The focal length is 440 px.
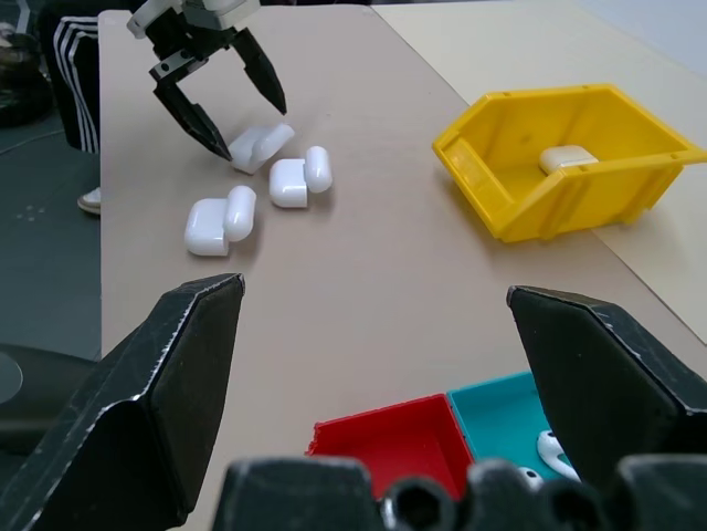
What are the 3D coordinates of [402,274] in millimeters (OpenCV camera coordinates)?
(41, 7, 324)

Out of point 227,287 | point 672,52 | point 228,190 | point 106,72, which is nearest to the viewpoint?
point 227,287

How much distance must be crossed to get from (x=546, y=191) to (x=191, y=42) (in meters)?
0.294

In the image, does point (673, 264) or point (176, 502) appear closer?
point (176, 502)

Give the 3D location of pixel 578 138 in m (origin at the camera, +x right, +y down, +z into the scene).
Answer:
(0.221, -0.120, 0.414)

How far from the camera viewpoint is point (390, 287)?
31.6 centimetres

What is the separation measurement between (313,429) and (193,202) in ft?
0.708

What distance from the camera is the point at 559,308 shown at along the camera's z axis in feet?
0.265

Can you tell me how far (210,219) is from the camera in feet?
1.045

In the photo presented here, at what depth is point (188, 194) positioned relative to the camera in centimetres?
36.9

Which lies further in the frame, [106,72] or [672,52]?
[672,52]

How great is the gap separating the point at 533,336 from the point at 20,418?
43.9cm

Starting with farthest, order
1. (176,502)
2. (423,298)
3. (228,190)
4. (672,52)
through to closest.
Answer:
(672,52)
(228,190)
(423,298)
(176,502)

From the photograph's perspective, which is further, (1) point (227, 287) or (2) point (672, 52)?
(2) point (672, 52)

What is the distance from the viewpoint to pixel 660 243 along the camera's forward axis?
0.366 m

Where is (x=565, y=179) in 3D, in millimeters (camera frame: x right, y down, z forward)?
(153, -60, 305)

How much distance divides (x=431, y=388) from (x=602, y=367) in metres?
0.203

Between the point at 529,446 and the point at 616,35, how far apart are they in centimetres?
73.1

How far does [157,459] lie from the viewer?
0.198ft

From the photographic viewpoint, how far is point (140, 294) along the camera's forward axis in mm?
297

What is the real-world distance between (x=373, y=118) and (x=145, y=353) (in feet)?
1.455

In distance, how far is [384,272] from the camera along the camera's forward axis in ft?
1.064

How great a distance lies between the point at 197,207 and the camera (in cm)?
32.6
